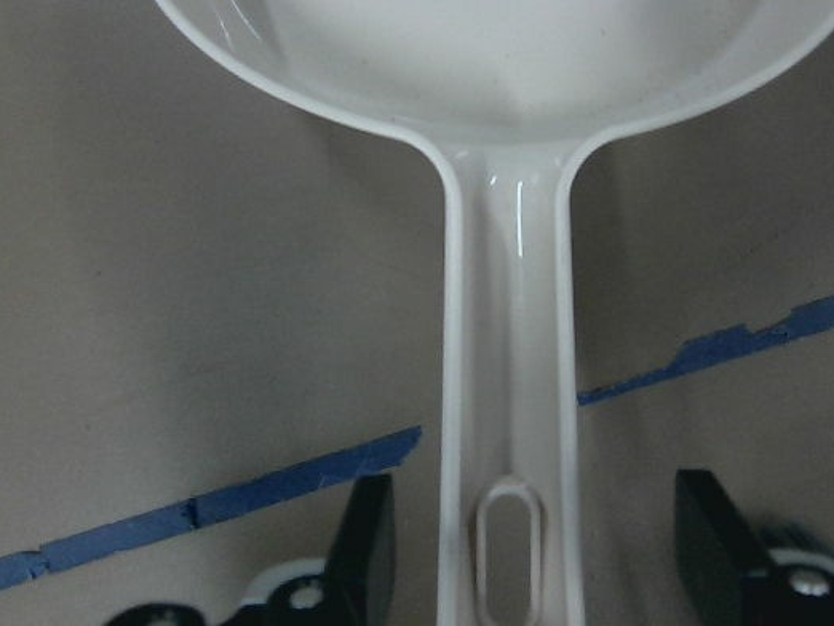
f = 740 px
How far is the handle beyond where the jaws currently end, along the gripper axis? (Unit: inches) 0.7 inches forward.
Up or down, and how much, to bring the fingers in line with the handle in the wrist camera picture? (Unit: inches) 1.4 inches up.
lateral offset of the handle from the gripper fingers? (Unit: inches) Probably 0.2 inches to the left.
